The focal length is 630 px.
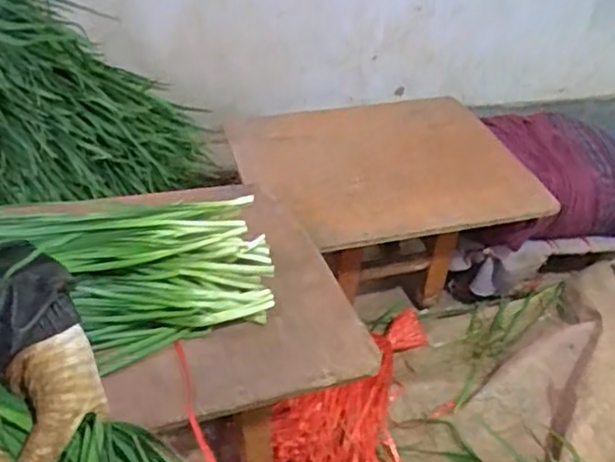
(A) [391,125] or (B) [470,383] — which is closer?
(B) [470,383]

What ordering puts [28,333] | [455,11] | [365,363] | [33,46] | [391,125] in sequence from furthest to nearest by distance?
1. [455,11]
2. [391,125]
3. [33,46]
4. [365,363]
5. [28,333]

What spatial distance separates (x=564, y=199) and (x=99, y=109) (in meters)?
0.762

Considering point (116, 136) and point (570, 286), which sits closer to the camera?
point (116, 136)

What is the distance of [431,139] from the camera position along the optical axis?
1.115 metres

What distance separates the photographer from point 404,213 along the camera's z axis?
93.1 cm

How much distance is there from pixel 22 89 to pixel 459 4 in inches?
40.96

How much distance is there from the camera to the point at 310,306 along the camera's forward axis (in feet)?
2.313

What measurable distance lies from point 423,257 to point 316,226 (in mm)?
291

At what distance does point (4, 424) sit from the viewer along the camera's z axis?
416 millimetres

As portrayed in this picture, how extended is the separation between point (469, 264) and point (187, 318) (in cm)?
65.7

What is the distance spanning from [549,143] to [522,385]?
0.431 m

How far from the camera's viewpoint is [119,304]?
2.063 feet

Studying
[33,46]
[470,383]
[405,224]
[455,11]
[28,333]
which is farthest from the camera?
[455,11]

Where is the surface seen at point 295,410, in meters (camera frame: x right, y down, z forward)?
(-0.017, 0.253, 0.881)

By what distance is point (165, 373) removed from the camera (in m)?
0.598

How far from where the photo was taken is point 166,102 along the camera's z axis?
1.008 metres

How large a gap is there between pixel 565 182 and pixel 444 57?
1.909 ft

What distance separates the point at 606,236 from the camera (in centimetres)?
113.4

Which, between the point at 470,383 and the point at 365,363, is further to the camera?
the point at 470,383

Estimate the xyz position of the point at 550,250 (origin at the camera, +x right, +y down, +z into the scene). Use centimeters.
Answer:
(42.9, 3.5, 110.8)

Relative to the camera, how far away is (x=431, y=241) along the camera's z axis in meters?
1.029

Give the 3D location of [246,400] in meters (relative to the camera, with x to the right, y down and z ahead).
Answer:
(-0.058, 0.162, 0.601)
